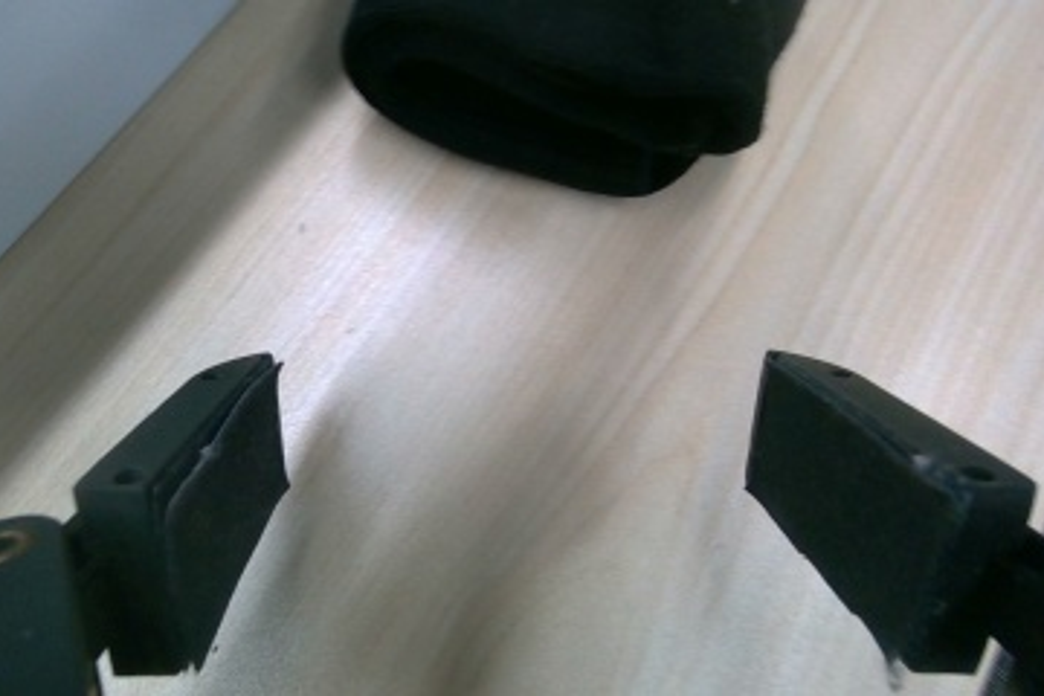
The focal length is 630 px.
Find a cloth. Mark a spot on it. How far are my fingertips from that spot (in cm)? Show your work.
Where the fingertips would meet: at (509, 390), depth ~ 11.4 cm
Cloth: at (566, 88), depth ~ 10.3 cm
Ahead = object depth - fingertip depth = 10.3 - 11.4 = -1.1 cm
Right of the fingertips ~ 0.9 cm
Down from the fingertips ~ -5.0 cm
Straight-line distance = sqrt(ahead**2 + right**2 + down**2) = sqrt((-1.1)**2 + 0.9**2 + (-5.0)**2) = 5.2 cm
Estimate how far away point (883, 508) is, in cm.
7.0
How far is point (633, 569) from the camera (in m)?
0.121
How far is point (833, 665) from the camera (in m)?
0.120
